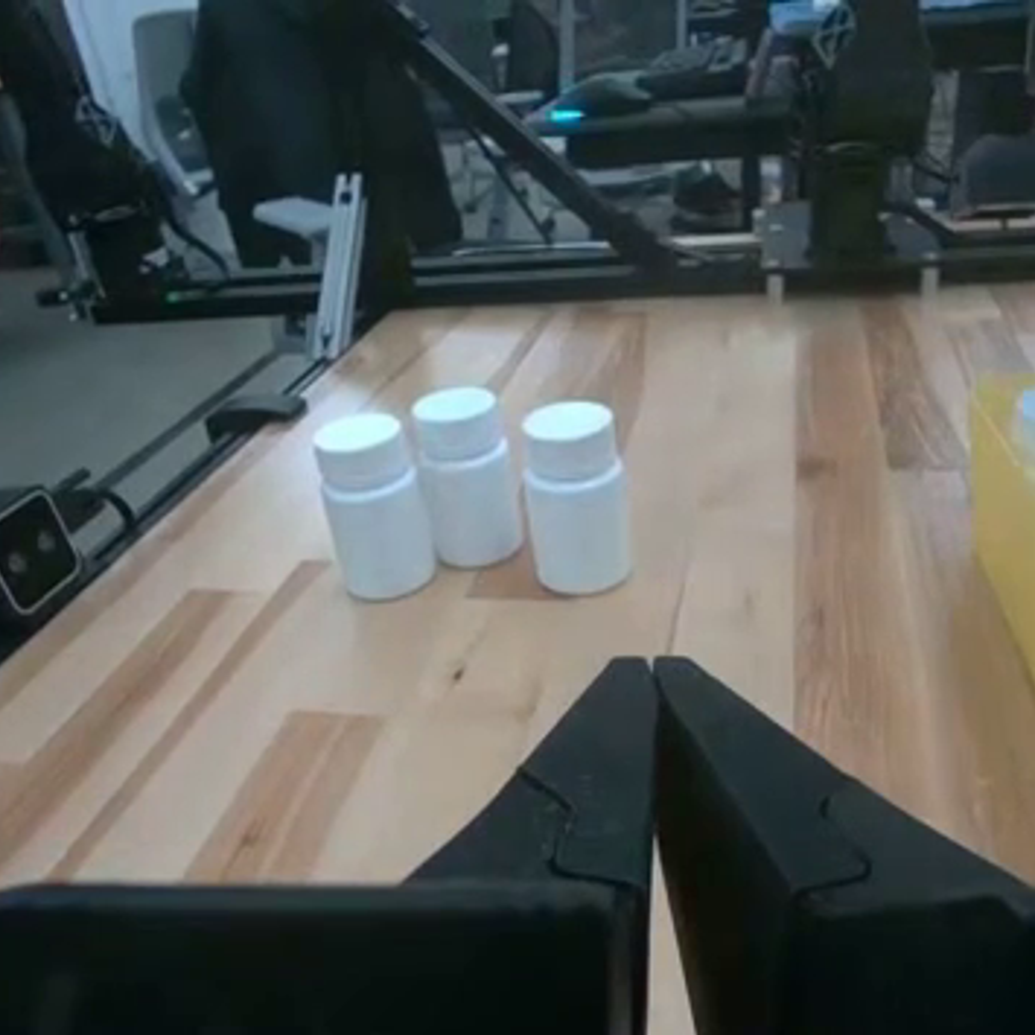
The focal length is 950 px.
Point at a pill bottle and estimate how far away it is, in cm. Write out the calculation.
Pixel: (470, 479)
Opposite edges: (448, 392), (487, 563)
Size in pixels = √((487 − 448)² + (563 − 392)²) = 175 px
Actual size ≈ 7.5 cm
Distance from the camera = focal length × actual size / size in pixels = 950 × 7.5 / 175 = 40.7 cm
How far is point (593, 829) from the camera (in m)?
0.066
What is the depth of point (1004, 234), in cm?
68.5
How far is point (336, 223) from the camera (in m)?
0.704
